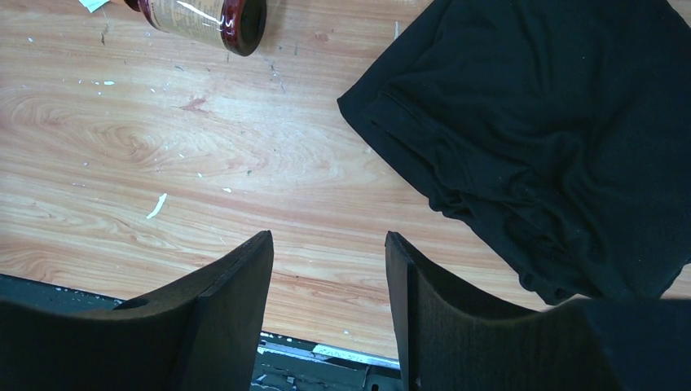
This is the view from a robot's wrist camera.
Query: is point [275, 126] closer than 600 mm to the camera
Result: yes
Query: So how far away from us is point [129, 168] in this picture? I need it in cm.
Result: 29.9 cm or so.
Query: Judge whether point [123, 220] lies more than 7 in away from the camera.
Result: yes
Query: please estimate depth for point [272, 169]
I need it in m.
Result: Around 0.277 m.
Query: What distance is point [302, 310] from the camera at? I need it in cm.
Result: About 31.7 cm.
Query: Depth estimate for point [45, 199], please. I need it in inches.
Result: I'd estimate 12.8 in.
